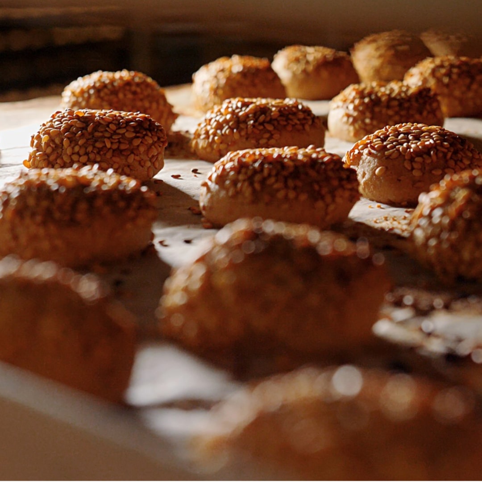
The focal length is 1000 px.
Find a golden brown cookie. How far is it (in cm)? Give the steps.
Position in the image: (275, 293)
Endpoints: (161, 301), (388, 285)
Span in the image = sqrt((388 - 161)^2 + (301 - 285)^2) = 228 px
Actual span ≈ 5.3 cm
Distance from the camera = focal length * actual span / span in the image = 1000 * 5.3 / 228 = 23.2 cm
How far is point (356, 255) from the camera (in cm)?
24.1
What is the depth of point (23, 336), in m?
0.205
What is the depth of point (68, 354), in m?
0.204
